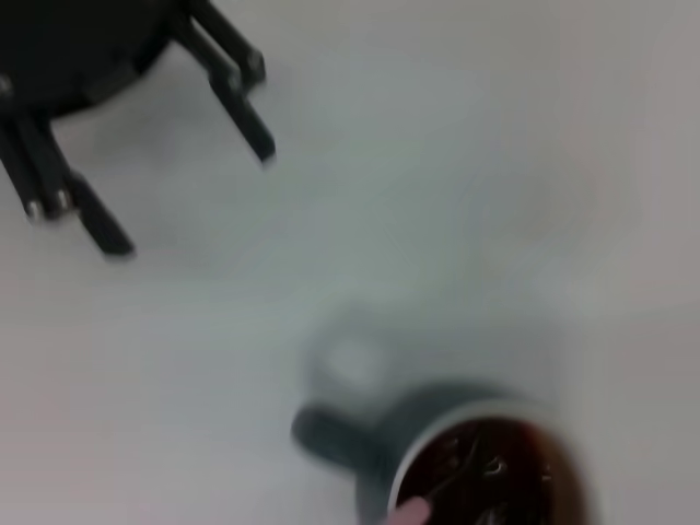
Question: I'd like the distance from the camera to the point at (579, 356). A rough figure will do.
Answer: About 32cm.

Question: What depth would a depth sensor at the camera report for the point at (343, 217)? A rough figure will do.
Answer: About 32cm.

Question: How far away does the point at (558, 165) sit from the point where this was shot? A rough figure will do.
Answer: About 33cm.

